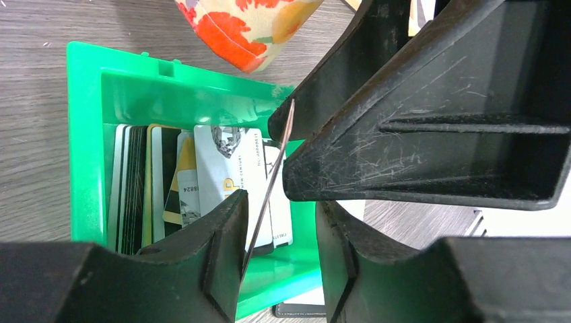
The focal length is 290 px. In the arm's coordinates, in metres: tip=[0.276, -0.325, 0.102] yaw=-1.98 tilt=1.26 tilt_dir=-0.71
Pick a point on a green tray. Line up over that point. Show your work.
Green tray: at (139, 90)
Where the gripper would land: (280, 198)
Gap right in the picture ≈ -0.068 m
Gap up in the picture ≈ 0.044 m
Picture right, in the arm's axes = (cos(yaw), sin(yaw)) = (cos(-1.98), sin(-1.98)) = (-0.398, -0.917)
Picture up, in the arm's axes = (-sin(yaw), cos(yaw)) = (0.917, -0.398)
Move = gap right × picture right + gap up × picture up = -0.068 × (-0.398, -0.917) + 0.044 × (0.917, -0.398) = (0.067, 0.045) m
Target = tip + move = (0.276, -0.325) + (0.067, 0.045) = (0.343, -0.280) m
Length of the move = √(0.067² + 0.045²) = 0.081 m
Lined up to begin with (within 0.02 m)? 0.081 ≥ 0.02, so no
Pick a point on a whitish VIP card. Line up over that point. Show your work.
Whitish VIP card: at (231, 164)
Where the gripper would land: (280, 198)
Gap right in the picture ≈ 0.003 m
Gap up in the picture ≈ 0.030 m
Picture right, in the arm's axes = (cos(yaw), sin(yaw)) = (cos(-1.98), sin(-1.98)) = (-0.398, -0.917)
Picture up, in the arm's axes = (-sin(yaw), cos(yaw)) = (0.917, -0.398)
Move = gap right × picture right + gap up × picture up = 0.003 × (-0.398, -0.917) + 0.030 × (0.917, -0.398) = (0.026, -0.015) m
Target = tip + move = (0.276, -0.325) + (0.026, -0.015) = (0.302, -0.340) m
Length of the move = √(0.026² + (-0.015)²) = 0.030 m
Lined up to begin with (within 0.02 m)? 0.030 ≥ 0.02, so no
